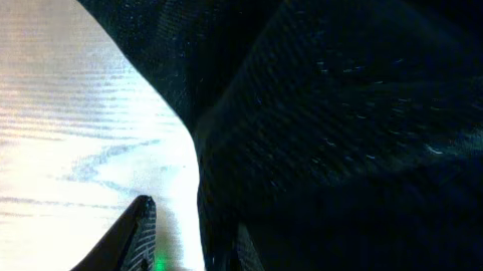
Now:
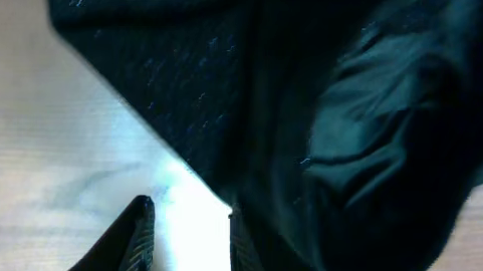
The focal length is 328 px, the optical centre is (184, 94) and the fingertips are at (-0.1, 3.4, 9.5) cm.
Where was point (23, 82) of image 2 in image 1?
[38, 49]
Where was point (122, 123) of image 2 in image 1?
[141, 98]
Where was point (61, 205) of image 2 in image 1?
[78, 180]
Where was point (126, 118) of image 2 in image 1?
[145, 93]
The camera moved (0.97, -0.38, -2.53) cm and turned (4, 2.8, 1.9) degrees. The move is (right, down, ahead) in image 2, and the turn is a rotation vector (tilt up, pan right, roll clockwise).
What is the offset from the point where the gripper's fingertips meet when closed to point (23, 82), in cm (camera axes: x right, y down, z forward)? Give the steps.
In image 1: (38, 49)
Lens distortion: small
Corrected for the turn = (38, 49) rotated by (-4, -2.8, -1.9) degrees = (18, 77)
Parallax in x = 18 − 23 = -5 px, too small to triangulate
Depth by eye ≈ 28.5 cm
Right of the camera = (x − centre x) × depth ÷ focal length = (23 − 184) × 28.5 ÷ 328 = -14.0 cm
Down from the camera = (y − centre y) × depth ÷ focal length = (82 − 94) × 28.5 ÷ 328 = -1.0 cm
From the fingertips = (right, down, depth) − fingertips = (-14.0, -1.0, 28.5) − (-0.1, 3.4, 9.5) = (-13.9, -4.4, 19.0) cm
Between the fingers? no
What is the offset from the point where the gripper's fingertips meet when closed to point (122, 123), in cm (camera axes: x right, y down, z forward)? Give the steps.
In image 1: (141, 98)
Lens distortion: small
Corrected for the turn = (141, 98) rotated by (-4, -2.8, -1.9) degrees = (125, 123)
Parallax in x = 125 − 122 = 3 px, too small to triangulate
Depth by eye ≈ 29.9 cm
Right of the camera = (x − centre x) × depth ÷ focal length = (122 − 184) × 29.9 ÷ 328 = -5.7 cm
Down from the camera = (y − centre y) × depth ÷ focal length = (123 − 94) × 29.9 ÷ 328 = 2.6 cm
From the fingertips = (right, down, depth) − fingertips = (-5.7, 2.6, 29.9) − (-0.1, 3.4, 9.5) = (-5.6, -0.8, 20.4) cm
Between the fingers? no
